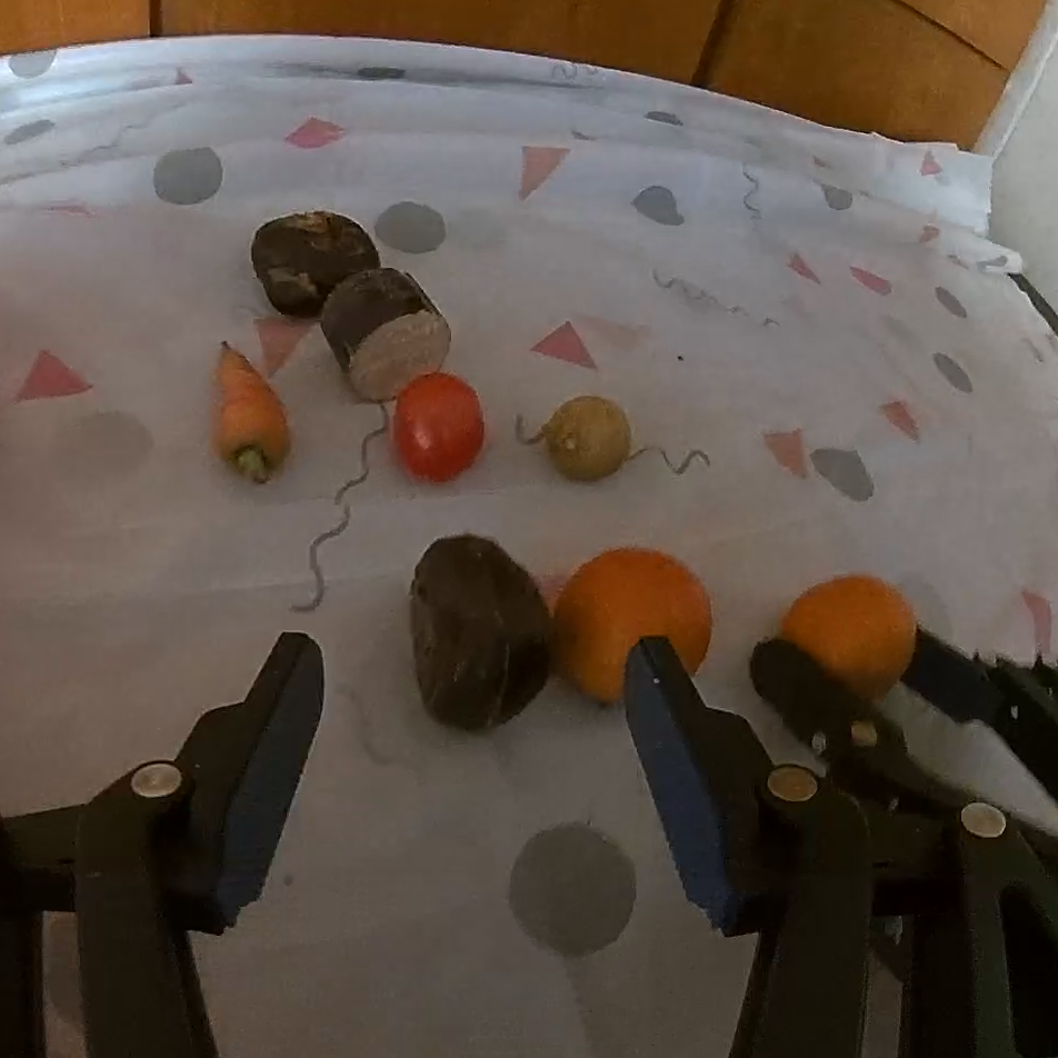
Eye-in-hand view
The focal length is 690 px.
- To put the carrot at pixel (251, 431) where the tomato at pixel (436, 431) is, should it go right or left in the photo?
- right
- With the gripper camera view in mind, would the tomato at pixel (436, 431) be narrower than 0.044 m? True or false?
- true
